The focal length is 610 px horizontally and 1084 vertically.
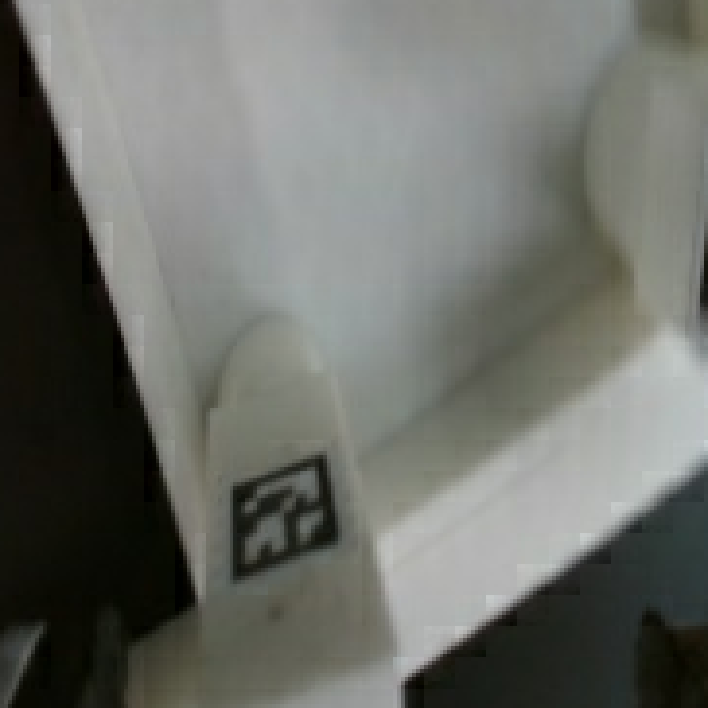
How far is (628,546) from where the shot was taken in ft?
0.707

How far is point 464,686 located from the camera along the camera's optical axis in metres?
0.215

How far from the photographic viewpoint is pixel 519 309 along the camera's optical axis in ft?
0.610

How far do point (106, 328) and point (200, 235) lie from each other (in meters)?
0.030

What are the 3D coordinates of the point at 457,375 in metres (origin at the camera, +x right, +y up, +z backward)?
(0.031, -0.004, -0.186)

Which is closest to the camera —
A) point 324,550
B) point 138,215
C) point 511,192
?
point 324,550

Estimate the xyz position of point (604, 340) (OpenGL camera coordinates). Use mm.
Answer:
(70, 2, -174)

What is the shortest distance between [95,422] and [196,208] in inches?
1.81

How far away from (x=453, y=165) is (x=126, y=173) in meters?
0.088

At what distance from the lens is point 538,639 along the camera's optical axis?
21.7cm

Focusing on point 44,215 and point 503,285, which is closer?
point 44,215

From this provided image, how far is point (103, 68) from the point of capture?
0.150 meters

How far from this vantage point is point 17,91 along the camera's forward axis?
150 mm

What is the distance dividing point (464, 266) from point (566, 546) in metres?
0.053

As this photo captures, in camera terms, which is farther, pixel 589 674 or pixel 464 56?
pixel 589 674

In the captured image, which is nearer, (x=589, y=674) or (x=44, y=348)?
(x=44, y=348)

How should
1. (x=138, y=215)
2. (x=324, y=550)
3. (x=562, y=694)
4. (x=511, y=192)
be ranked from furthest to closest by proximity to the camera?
(x=562, y=694) > (x=511, y=192) > (x=138, y=215) > (x=324, y=550)

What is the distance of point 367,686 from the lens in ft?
0.310

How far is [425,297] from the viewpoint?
18.0 centimetres

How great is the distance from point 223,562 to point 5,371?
0.290ft

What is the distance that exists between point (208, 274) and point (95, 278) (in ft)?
0.098

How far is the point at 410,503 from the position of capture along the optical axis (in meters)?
0.166

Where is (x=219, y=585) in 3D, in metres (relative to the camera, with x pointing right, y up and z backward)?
(-0.024, -0.023, -0.109)
